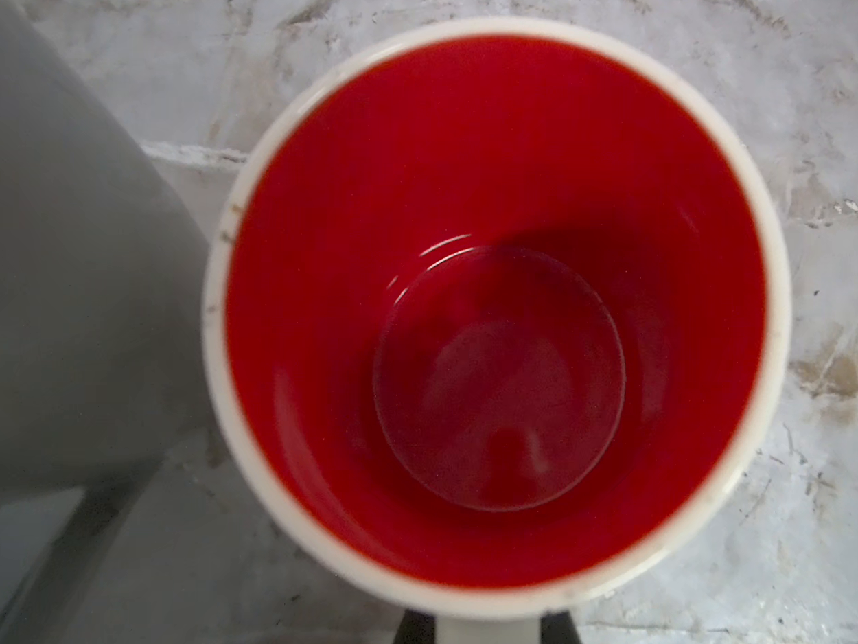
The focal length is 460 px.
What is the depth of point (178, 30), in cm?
17.5
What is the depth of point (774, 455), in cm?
14.7
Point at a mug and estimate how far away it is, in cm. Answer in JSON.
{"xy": [495, 318], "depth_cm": 12.4}
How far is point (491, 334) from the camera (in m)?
0.12
